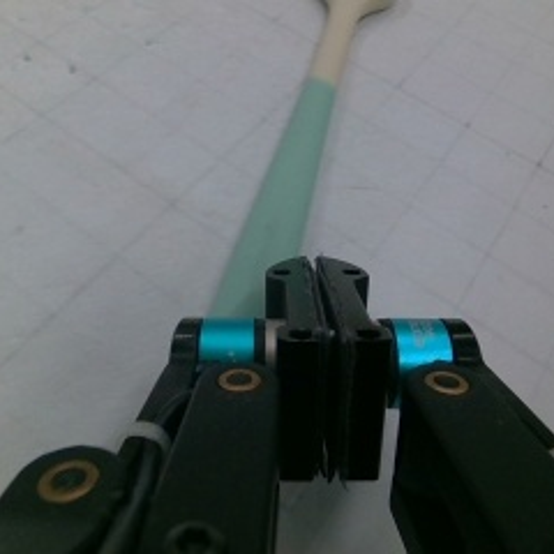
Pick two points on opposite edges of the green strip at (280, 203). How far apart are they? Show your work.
Real size ≈ 1.5 cm
Edges: (257, 194), (308, 215)
Apparent size = sqrt((308 - 257)^2 + (215 - 194)^2) = 55 px
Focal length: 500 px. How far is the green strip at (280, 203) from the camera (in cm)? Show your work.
Distance = focal length * real size / apparent size = 500 * 1.5 / 55 = 13.6 cm
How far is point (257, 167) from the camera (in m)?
0.137
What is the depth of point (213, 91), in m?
0.149
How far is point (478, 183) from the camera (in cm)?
14.2
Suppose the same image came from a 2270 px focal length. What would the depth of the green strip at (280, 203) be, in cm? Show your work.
Distance = focal length * real size / apparent size = 2270 * 1.5 / 55 = 61.9 cm
